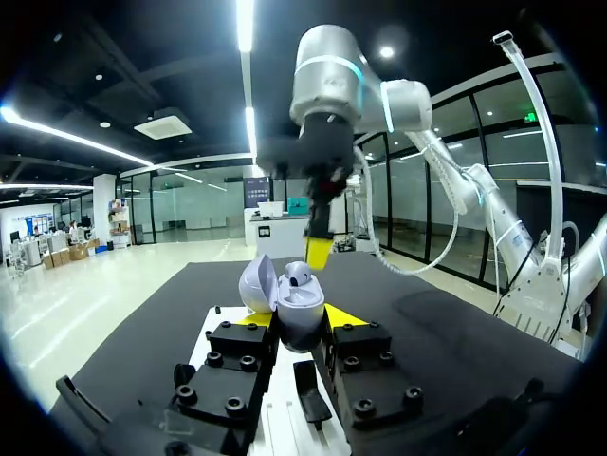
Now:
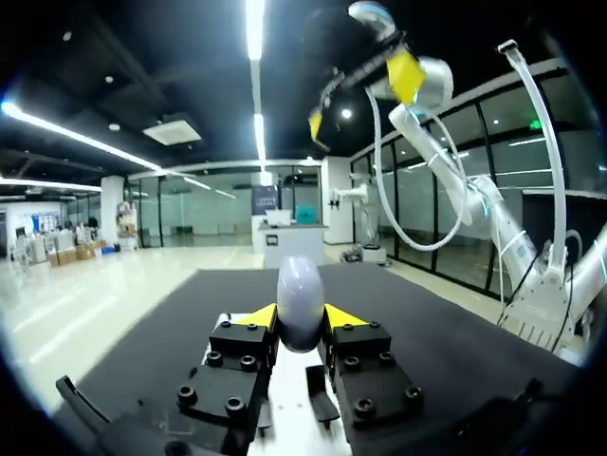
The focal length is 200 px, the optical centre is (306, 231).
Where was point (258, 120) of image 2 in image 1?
[249, 113]
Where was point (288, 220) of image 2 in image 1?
[280, 212]
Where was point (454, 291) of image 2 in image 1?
[449, 281]
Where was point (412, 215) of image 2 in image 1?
[404, 205]
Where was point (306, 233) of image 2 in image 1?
[298, 223]
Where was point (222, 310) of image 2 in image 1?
[212, 303]
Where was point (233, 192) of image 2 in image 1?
[225, 185]
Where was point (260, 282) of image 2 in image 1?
hidden
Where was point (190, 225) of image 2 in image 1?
[182, 220]
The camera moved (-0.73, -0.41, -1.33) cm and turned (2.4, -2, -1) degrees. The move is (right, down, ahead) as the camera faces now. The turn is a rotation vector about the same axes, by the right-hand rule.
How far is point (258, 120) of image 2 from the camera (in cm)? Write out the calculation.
In image 1: (249, 113)
Lens distortion: too large to triangulate
Estimated depth ≈ 264.6 cm
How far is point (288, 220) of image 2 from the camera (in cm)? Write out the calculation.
In image 1: (280, 212)
Lens distortion: small
Without the rotation = (280, 212) rotated by (-2.4, 2, 1) degrees = (287, 220)
Shift in x = 287 - 288 = -1 px, too small to triangulate
Estimated depth ≈ 275.8 cm
